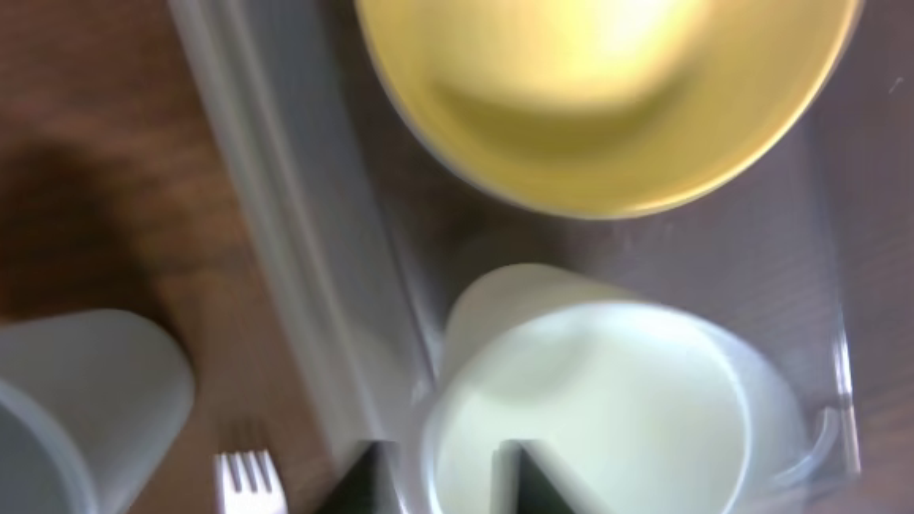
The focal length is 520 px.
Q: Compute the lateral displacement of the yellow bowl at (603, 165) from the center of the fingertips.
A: right by 5.0 centimetres
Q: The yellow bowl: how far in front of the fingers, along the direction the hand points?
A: 8.0 centimetres
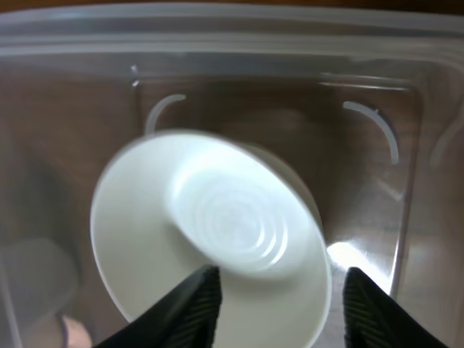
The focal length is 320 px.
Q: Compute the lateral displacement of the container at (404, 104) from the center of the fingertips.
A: right by 5.8 centimetres
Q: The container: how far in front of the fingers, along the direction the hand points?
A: 7.6 centimetres
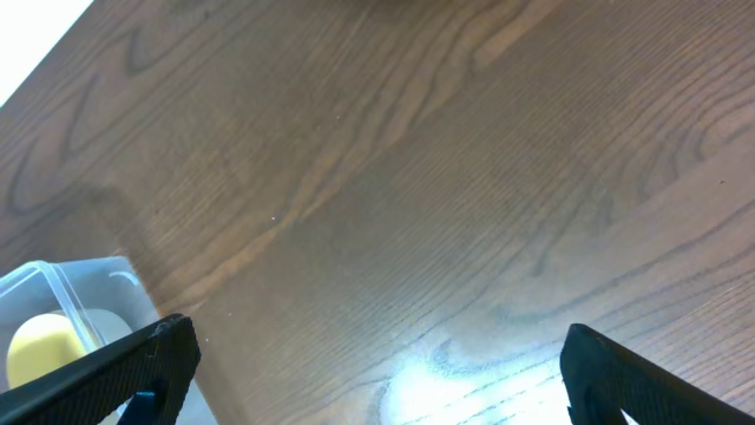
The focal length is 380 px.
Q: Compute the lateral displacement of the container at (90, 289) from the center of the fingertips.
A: left by 28.8 centimetres
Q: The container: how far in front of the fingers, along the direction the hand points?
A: 24.1 centimetres
